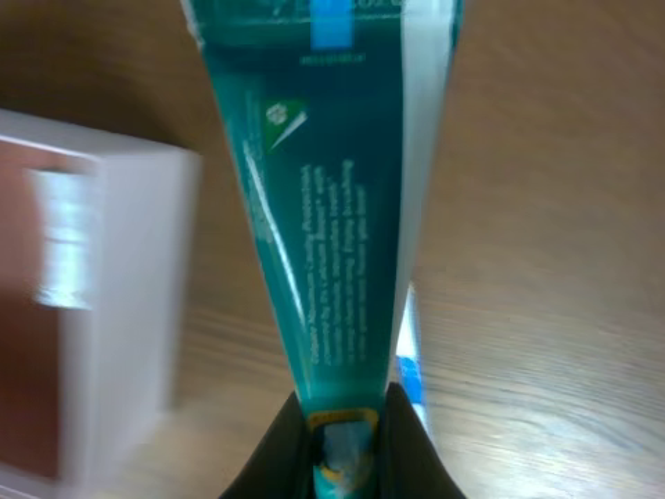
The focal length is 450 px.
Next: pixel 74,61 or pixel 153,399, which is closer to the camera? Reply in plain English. It looks like pixel 74,61 is nearer.
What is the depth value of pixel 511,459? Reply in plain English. I'd say 27.3 cm.
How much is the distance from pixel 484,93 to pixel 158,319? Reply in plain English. Just about 23.1 cm.
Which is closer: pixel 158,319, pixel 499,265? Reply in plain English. Closer: pixel 499,265
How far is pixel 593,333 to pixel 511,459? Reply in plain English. roughly 9.3 cm
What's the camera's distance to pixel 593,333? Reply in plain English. Roughly 24.5 cm from the viewpoint.
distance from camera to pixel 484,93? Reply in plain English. That's 22.5 cm.
